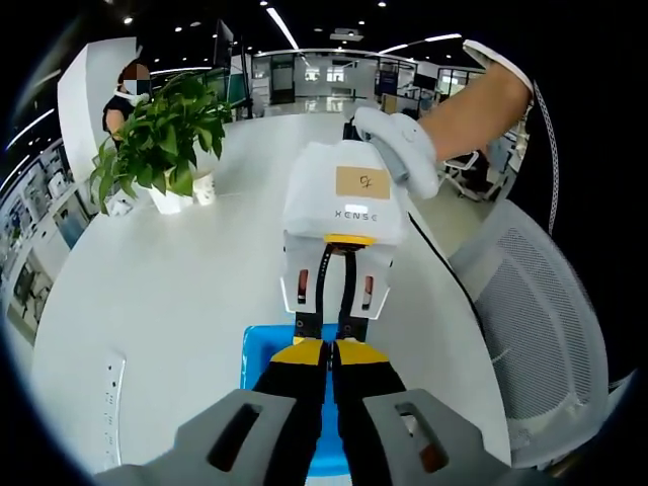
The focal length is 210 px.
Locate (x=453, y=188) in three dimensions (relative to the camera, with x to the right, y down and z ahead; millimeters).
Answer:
(1426, -632, 2089)

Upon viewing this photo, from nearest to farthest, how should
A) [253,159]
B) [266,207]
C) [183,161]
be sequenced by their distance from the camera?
[183,161], [266,207], [253,159]

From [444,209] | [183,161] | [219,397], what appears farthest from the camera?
[444,209]

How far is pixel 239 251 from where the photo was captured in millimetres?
368

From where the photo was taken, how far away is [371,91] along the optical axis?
15.282ft

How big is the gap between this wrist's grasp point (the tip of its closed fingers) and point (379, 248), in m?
0.08

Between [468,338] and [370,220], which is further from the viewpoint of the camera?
[468,338]

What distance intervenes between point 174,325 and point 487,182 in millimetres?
2829

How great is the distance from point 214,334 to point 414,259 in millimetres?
347

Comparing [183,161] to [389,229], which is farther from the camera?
[183,161]

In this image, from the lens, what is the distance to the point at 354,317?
159 mm

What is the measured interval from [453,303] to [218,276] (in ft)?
1.28

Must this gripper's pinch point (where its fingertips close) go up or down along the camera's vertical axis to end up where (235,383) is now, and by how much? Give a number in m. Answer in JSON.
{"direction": "down", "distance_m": 0.114}

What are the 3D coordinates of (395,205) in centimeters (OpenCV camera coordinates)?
(3.2, -1.9, 9.7)

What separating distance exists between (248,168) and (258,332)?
568 millimetres

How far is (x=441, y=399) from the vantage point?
188mm

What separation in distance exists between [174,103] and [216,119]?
130mm

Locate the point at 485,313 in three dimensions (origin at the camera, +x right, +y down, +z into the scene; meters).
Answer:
(0.270, 0.119, 0.280)

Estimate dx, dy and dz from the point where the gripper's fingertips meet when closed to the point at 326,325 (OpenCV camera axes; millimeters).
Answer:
(-5, 30, 107)

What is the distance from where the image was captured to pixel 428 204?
1.82 metres

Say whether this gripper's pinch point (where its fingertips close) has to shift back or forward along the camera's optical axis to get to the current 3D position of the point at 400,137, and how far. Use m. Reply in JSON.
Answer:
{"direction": "back", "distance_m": 0.020}

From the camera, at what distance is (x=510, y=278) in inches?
9.97

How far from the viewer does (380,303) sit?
16.1cm

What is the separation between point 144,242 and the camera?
14.84 inches

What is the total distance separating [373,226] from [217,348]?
0.875ft

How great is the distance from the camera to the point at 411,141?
0.310ft

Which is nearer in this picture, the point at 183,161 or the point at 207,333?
the point at 207,333
